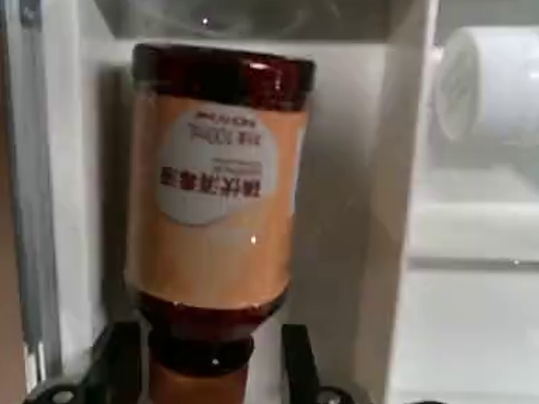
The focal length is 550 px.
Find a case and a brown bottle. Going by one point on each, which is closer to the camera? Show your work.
Case: at (501, 286), depth ≈ 17.3 cm
Brown bottle: at (218, 114), depth ≈ 11.0 cm
Compare the depths: 11.0 < 17.3
Closer: brown bottle
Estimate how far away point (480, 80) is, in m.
0.12
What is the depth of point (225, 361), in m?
0.13
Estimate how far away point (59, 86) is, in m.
0.12
